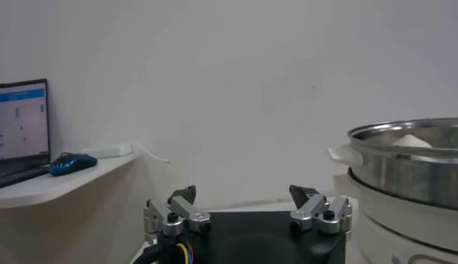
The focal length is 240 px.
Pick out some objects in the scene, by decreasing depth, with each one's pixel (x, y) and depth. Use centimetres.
laptop: [25, 145]; 66.0 cm
white power strip: [116, 151]; 61.6 cm
blue computer mouse: [67, 163]; 47.5 cm
white wall shelf: [45, 188]; 38.7 cm
white electric steamer pot: [402, 176]; 30.1 cm

